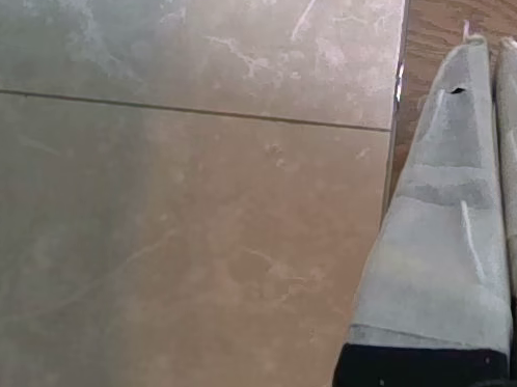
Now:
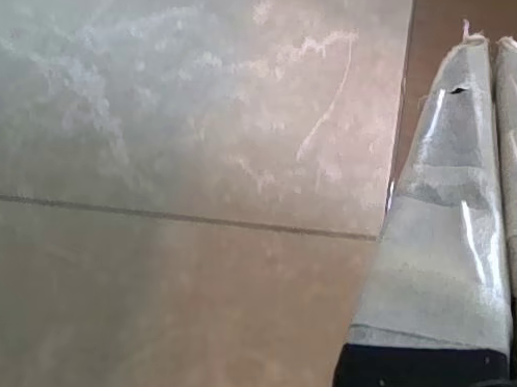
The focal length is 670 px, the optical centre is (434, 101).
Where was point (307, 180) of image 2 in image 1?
[305, 64]
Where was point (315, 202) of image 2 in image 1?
[315, 90]
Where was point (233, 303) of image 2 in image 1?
[231, 201]
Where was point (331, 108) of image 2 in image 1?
out of view
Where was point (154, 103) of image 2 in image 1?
out of view
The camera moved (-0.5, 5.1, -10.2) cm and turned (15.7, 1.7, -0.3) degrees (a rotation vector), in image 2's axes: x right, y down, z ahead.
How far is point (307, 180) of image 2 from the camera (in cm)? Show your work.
Match in image 1: (305, 64)
Lens distortion: small
With the camera's turn undone = (305, 64) rotated by (-15.7, -1.7, 0.3) degrees = (281, 250)
Shift in y = 250 - 180 = 70 px
Pixels from centre = 250 - 101 = 149 px
Depth = (focal length * move down - pixels from centre * move ahead) / shift = (670 * 5.1 - 149 * (-10.2)) / 70 = (3417 - (-1519.8)) / 70 = 4936.8 / 70 = 70.5 cm
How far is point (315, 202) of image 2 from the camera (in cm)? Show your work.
Match in image 1: (315, 90)
Lens distortion: small
With the camera's turn undone = (315, 90) rotated by (-15.7, -1.7, 0.3) degrees = (289, 277)
Shift in y = 277 - 202 = 75 px
Pixels from centre = 277 - 101 = 176 px
Depth = (focal length * move down - pixels from centre * move ahead) / shift = (670 * 5.1 - 176 * (-10.2)) / 75 = (3417 - (-1795.2)) / 75 = 5212.2 / 75 = 69.5 cm
